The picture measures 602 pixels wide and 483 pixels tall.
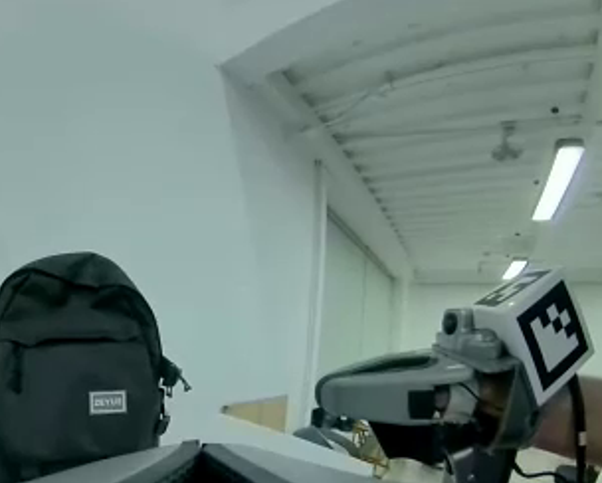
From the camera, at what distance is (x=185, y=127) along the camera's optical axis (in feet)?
3.93

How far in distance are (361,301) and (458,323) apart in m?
3.76

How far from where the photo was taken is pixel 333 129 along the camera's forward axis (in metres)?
2.40

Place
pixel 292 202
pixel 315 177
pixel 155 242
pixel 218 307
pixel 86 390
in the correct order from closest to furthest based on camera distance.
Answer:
1. pixel 86 390
2. pixel 155 242
3. pixel 218 307
4. pixel 292 202
5. pixel 315 177

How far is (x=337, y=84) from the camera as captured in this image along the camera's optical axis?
1.95 m

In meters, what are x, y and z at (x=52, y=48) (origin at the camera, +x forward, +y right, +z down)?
(0.692, -0.713, -0.682)

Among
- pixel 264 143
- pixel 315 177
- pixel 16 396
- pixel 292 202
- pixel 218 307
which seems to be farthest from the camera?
pixel 315 177

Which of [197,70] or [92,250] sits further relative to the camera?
[197,70]

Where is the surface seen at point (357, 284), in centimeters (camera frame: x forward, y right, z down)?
(378.8, 70.0, 50.6)

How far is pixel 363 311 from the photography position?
3948mm

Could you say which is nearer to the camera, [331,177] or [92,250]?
[92,250]

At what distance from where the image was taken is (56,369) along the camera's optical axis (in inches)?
10.03

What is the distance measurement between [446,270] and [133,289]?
6.36 metres

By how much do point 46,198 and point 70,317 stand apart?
22.23 inches

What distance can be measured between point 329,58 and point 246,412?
2017mm

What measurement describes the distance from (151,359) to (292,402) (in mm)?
1669

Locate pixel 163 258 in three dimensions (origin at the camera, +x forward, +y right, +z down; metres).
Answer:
(1.000, -0.488, 0.049)

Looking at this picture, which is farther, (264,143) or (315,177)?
(315,177)

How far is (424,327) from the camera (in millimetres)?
5706

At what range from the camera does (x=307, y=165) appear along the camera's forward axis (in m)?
2.33

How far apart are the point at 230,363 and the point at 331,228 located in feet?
6.72

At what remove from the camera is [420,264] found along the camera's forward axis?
5834 mm

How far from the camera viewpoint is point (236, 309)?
1345 millimetres
